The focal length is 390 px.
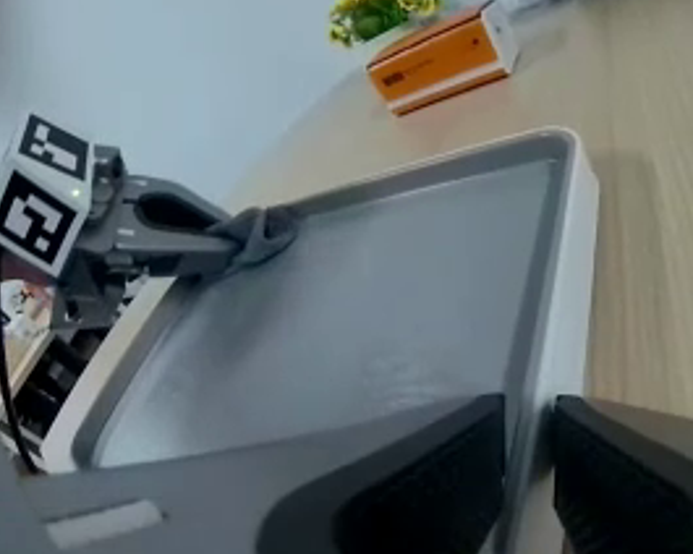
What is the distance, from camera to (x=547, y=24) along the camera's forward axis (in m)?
0.410

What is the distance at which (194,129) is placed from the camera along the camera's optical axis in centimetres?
149.2

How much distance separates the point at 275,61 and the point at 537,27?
854 millimetres

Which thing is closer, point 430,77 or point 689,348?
point 689,348

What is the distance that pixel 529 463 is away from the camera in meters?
0.102

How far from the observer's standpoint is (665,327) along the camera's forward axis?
0.356 feet

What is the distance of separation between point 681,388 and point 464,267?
0.331 feet

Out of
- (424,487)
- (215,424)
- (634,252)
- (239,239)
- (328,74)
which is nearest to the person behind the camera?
(424,487)

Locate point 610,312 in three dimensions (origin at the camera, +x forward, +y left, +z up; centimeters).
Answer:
(12.9, -9.8, -1.7)

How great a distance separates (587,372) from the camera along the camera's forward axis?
12.3cm

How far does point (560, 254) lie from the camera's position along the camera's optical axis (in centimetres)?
12.2

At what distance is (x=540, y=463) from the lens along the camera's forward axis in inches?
4.04

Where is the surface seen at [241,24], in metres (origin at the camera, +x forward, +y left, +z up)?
(1.052, 0.345, 0.670)

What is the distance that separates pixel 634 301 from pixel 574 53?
12.32 inches

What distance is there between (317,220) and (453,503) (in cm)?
24.1

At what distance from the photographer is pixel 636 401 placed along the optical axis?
0.341 feet

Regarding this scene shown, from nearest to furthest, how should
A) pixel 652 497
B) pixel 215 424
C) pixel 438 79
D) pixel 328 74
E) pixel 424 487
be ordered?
1. pixel 652 497
2. pixel 424 487
3. pixel 215 424
4. pixel 438 79
5. pixel 328 74

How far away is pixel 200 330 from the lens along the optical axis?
0.315 m

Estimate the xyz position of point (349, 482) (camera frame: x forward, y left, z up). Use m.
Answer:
(0.078, 0.002, -0.039)

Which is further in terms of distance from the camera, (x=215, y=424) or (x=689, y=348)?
(x=215, y=424)

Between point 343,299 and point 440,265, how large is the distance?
0.059 meters

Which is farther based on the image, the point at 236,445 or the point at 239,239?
the point at 239,239

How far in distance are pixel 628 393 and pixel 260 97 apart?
4.314 ft
